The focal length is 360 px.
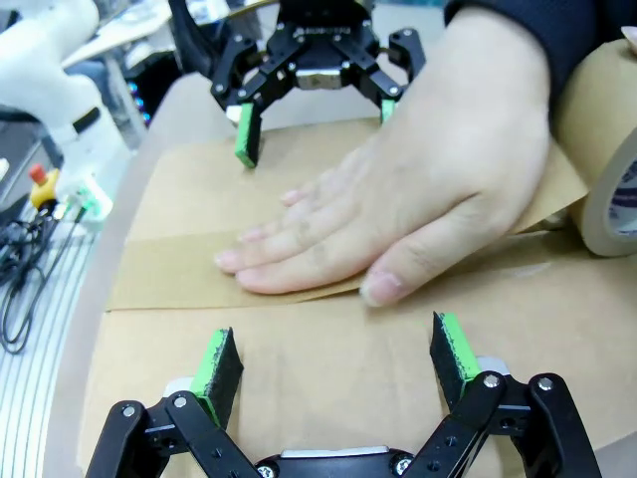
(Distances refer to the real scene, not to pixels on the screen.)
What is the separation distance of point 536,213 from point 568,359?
66 millimetres

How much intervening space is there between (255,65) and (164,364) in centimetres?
21.0

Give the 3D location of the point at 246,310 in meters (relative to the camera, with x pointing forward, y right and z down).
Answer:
(0.164, -0.034, 0.029)

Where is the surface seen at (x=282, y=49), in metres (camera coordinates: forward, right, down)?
(0.222, -0.025, -0.136)

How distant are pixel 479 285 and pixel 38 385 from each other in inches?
23.21

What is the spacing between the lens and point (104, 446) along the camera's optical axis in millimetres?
73

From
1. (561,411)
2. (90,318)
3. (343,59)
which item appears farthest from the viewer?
(90,318)

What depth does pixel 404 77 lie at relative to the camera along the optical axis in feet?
1.60

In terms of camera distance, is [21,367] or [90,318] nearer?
[90,318]

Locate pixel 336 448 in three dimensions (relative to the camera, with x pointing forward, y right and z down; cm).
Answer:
(11.9, 0.7, 7.4)

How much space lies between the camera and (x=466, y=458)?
0.224 ft

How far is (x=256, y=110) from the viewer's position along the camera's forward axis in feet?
0.75

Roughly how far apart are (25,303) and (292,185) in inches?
23.83

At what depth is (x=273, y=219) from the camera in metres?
0.19

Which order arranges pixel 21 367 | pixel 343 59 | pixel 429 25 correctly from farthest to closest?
pixel 429 25, pixel 21 367, pixel 343 59

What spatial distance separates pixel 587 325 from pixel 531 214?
58 millimetres

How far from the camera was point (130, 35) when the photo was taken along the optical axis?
3.690 feet

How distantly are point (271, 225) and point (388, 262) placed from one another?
0.230 feet

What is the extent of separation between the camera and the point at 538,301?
0.462 feet

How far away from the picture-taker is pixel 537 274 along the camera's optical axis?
156 millimetres

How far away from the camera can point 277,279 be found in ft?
0.54

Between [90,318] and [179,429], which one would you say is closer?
[179,429]
